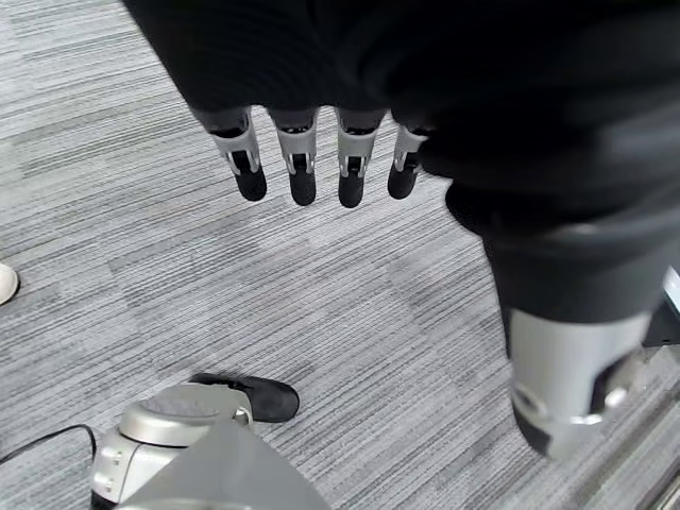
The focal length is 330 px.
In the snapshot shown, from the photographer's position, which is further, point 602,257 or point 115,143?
point 115,143

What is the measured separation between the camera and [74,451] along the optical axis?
1.656 ft

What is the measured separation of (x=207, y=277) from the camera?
0.621m

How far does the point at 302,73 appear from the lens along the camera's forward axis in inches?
2.69

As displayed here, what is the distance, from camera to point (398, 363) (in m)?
0.652

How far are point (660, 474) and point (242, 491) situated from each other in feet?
3.204

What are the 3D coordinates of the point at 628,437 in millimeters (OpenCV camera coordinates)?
(605, 353, 713)

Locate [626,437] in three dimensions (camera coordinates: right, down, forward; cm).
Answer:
(59.9, 35.2, 71.1)

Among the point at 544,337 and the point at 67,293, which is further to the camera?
the point at 67,293

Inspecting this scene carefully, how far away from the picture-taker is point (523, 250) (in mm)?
49

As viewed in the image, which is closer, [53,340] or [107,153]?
[53,340]

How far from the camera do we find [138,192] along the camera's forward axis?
2.102 feet

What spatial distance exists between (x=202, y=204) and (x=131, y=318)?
0.246m

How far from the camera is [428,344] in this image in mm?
677

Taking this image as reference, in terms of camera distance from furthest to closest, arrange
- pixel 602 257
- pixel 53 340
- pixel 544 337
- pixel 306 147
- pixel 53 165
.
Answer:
pixel 53 165 → pixel 53 340 → pixel 306 147 → pixel 544 337 → pixel 602 257

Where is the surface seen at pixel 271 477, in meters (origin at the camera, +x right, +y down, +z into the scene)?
(-0.035, 0.094, 0.153)

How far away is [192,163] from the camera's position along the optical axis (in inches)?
26.84

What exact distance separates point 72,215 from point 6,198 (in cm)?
11.5

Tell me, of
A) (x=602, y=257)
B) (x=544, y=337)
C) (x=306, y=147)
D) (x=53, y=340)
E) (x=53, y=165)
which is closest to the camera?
(x=602, y=257)

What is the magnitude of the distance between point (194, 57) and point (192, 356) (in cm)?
59.4

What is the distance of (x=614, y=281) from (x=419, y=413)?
0.637 metres

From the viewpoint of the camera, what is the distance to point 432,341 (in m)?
0.681

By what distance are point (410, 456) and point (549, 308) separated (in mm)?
636
